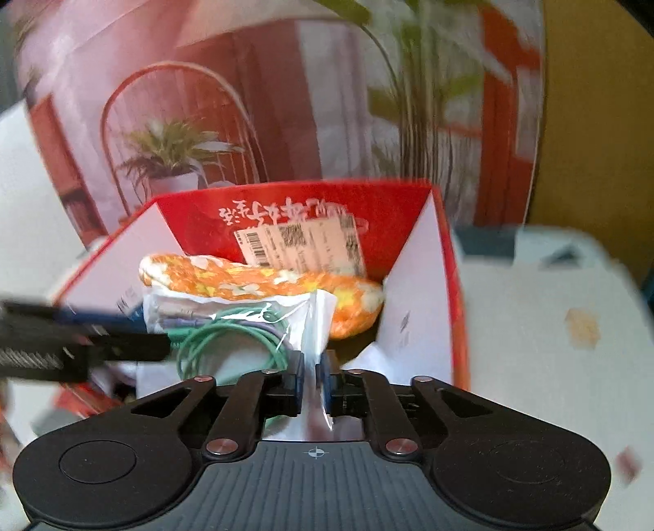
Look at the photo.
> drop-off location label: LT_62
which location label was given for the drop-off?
The drop-off label is LT_62.
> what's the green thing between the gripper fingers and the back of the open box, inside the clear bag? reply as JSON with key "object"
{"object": "coiled green cable or cord"}
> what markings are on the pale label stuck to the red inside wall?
barcodes and a QR code
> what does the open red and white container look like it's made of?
It looks like it's made of cardboard.
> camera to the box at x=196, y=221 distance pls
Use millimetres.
328 mm
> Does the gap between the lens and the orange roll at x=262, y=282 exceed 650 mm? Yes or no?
No
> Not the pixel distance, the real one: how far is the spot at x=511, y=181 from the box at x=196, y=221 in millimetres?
521 mm
